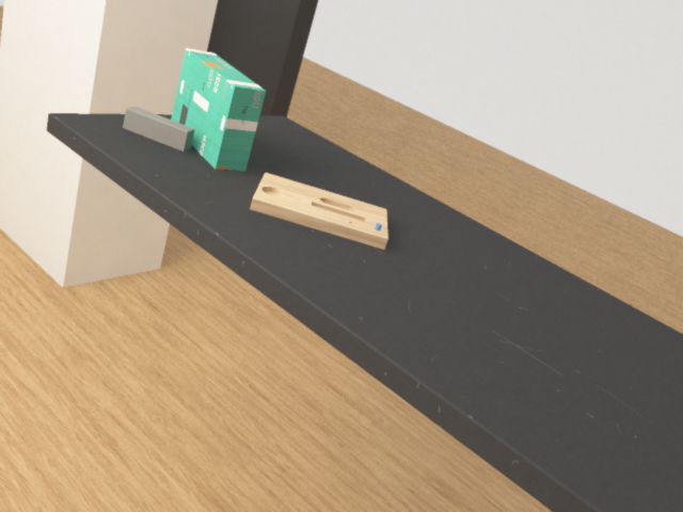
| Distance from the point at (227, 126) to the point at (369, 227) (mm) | 251 mm |
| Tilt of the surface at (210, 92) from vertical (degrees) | 0 degrees |
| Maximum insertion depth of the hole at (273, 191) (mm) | 8 mm |
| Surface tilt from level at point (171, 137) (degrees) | 90 degrees |
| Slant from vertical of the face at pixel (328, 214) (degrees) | 86 degrees |
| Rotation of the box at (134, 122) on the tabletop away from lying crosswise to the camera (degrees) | 15 degrees |
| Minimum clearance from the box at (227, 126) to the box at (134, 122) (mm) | 7 mm |
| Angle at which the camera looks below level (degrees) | 24 degrees |
